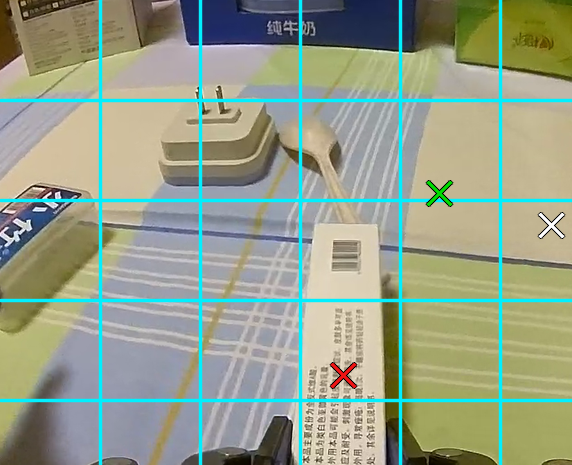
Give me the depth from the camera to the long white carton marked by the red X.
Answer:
13.2 centimeters
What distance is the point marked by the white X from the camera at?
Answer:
24.7 centimeters
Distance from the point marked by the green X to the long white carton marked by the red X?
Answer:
16.9 centimeters
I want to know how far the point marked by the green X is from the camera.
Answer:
27.5 centimeters
